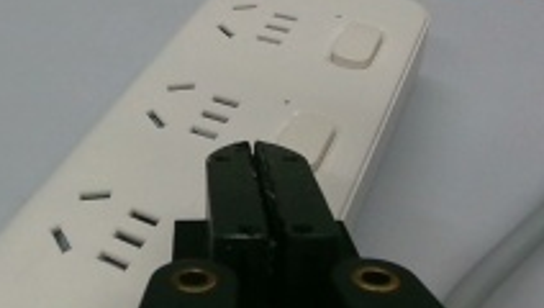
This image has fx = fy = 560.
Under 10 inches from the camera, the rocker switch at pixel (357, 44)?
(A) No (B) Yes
B
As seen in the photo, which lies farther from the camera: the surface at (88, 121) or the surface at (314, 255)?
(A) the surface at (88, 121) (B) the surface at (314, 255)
A
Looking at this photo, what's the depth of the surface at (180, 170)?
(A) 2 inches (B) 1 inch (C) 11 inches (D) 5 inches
D
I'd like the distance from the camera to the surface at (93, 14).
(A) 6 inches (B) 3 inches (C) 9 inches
C
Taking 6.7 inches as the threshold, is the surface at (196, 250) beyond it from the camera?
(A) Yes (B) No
B
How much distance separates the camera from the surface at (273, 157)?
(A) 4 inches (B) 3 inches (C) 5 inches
A
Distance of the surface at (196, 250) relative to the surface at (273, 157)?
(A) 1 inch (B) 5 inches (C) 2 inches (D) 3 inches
A
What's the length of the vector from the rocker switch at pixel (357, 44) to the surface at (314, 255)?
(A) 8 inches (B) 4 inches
B
